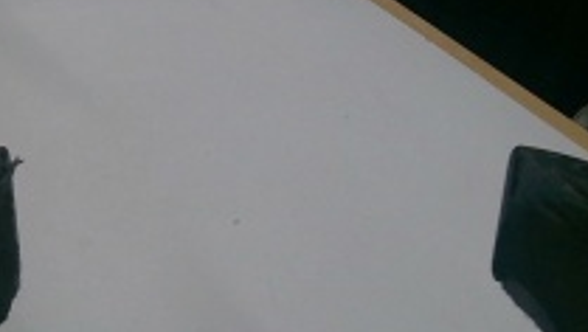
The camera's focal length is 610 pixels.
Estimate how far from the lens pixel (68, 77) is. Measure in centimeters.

26.9 centimeters.

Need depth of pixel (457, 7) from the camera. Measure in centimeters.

193.8 centimeters.

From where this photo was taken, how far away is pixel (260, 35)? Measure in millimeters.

381 millimeters.

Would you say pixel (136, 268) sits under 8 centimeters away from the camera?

No.

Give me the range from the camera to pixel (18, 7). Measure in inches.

11.6 inches.

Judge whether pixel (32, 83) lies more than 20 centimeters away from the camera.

Yes.

